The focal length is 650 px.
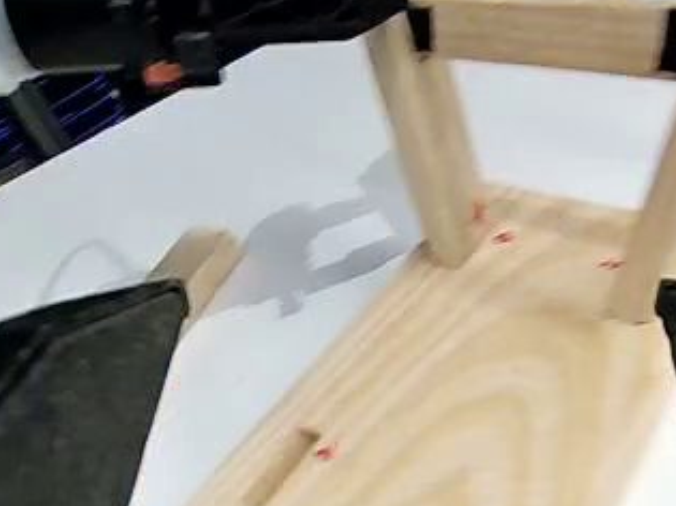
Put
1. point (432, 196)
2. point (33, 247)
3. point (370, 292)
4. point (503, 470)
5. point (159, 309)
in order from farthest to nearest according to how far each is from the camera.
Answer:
point (33, 247) → point (370, 292) → point (432, 196) → point (503, 470) → point (159, 309)

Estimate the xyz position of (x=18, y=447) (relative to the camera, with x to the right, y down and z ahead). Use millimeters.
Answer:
(-30, 18, 65)

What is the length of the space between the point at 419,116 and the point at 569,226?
0.317ft

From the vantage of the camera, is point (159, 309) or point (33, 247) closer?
point (159, 309)

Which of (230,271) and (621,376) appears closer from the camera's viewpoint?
(621,376)

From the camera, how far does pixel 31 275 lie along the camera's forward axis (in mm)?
473

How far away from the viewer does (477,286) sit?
29.7 cm

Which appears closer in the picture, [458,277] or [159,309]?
[159,309]

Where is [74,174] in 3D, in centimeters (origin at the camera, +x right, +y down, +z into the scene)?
(-21.9, -6.6, 58.1)

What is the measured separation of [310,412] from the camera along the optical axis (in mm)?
272

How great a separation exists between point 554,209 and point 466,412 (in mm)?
128

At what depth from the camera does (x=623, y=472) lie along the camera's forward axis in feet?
0.687

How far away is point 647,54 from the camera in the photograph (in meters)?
0.206

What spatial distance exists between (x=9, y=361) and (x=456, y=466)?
0.626 feet

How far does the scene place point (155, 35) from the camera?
23.9 cm

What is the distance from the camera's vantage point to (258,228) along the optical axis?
0.434 meters

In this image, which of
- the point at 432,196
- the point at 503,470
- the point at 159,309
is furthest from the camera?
the point at 432,196

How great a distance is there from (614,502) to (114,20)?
23.5cm

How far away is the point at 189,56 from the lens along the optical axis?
0.788 ft

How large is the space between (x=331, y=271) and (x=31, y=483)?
1.025 ft

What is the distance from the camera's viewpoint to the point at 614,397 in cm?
23.1

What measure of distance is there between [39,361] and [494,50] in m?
0.212

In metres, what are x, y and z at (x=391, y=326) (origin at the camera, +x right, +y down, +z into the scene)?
(0.025, 0.034, 0.294)
